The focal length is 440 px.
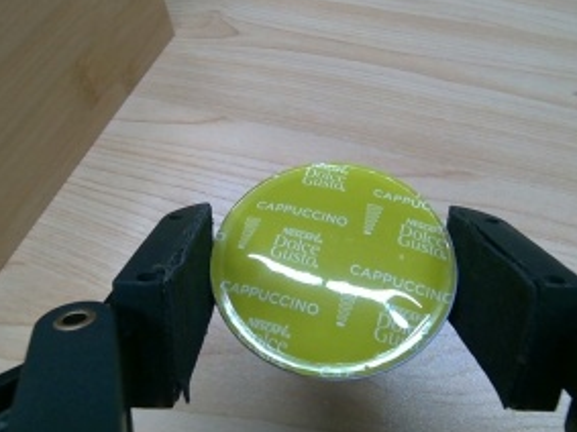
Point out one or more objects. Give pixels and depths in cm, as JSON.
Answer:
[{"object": "coffee capsule", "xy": [331, 272], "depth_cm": 8.2}]

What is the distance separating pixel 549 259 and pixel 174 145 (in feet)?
0.545

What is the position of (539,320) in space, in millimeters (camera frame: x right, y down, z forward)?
(40, 17, 69)

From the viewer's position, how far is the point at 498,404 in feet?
0.449

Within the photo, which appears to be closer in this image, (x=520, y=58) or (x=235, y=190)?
(x=235, y=190)

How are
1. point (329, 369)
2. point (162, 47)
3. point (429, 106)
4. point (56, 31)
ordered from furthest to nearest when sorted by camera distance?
point (162, 47), point (429, 106), point (56, 31), point (329, 369)

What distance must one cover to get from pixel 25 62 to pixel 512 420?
207 millimetres

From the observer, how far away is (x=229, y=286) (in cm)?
8.4

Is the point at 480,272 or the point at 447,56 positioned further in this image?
the point at 447,56

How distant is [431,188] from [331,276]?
114 mm

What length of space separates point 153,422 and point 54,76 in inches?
5.41

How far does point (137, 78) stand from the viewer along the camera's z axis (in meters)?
0.227

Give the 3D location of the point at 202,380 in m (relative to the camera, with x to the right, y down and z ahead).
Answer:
(-0.029, 0.055, 0.147)

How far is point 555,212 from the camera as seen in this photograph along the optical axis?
17.1 centimetres

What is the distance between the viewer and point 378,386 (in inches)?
5.60

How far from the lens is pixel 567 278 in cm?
6.9

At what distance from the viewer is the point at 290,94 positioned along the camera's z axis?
216mm

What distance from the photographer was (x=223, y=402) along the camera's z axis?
0.469 ft
